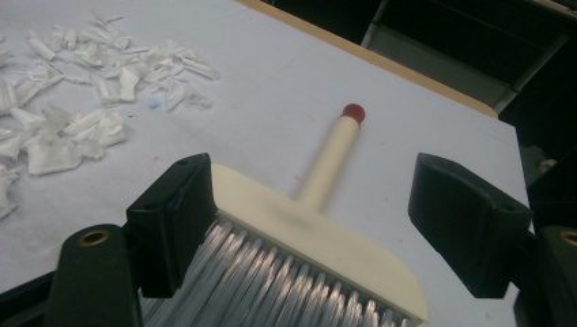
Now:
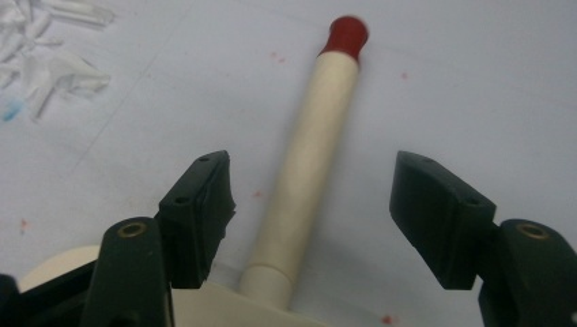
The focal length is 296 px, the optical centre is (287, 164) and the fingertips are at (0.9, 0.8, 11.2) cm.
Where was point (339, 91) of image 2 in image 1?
[349, 135]
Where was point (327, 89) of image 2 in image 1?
[343, 132]
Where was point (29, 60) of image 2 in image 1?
[170, 84]
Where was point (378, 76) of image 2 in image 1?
[369, 139]
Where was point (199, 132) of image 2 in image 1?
[264, 141]
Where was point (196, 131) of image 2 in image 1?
[262, 140]
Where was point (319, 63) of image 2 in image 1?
[339, 120]
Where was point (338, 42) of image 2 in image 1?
[350, 113]
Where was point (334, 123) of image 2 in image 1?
[345, 150]
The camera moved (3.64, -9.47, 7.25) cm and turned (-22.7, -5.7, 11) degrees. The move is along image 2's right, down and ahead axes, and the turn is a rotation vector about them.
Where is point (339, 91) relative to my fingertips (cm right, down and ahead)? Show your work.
Same point in image 1: (349, 135)
Lens distortion: small
With the camera's turn undone = (349, 135) rotated by (22.7, 5.7, -11) degrees = (371, -15)
Parallax in y = -15 − 91 = -106 px
Pixels from centre = -15 − 164 = -179 px
Depth = (focal length × move down − pixels from centre × move ahead) ÷ parallax = (296 × (-9.47) − (-179) × 7.25) ÷ (-106) = (-2803.12 − (-1297.75)) ÷ (-106) = -1505.37 ÷ (-106) = 14.2 cm
Right of the camera = (x − centre x) × depth ÷ focal length = (339 − 287) × 14.2 ÷ 296 = 2.5 cm
Down from the camera = (y − centre y) × depth ÷ focal length = (91 − 164) × 14.2 ÷ 296 = -3.5 cm
From the fingertips = (right, down, depth) − fingertips = (2.5, -3.5, 14.2) − (0.9, 0.8, 11.2) = (1.6, -4.3, 3.0) cm
Is that point where the fingertips would close? no
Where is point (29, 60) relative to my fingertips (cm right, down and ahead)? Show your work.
Same point in image 1: (170, 84)
Lens distortion: small
With the camera's turn undone = (170, 84) rotated by (22.7, 5.7, -11) degrees = (157, -30)
Parallax in x = 157 − 29 = 128 px
Pixels from centre = 157 − 287 = -130 px
Depth = (focal length × move right − pixels from centre × move ahead) ÷ parallax = (296 × 3.64 − (-130) × 7.25) ÷ 128 = (1077.44 − (-942.5)) ÷ 128 = 2019.94 ÷ 128 = 15.8 cm
Right of the camera = (x − centre x) × depth ÷ focal length = (29 − 287) × 15.8 ÷ 296 = -13.8 cm
Down from the camera = (y − centre y) × depth ÷ focal length = (60 − 164) × 15.8 ÷ 296 = -5.6 cm
From the fingertips = (right, down, depth) − fingertips = (-13.8, -5.6, 15.8) − (0.9, 0.8, 11.2) = (-14.7, -6.4, 4.6) cm
Is that point where the fingertips would close? no
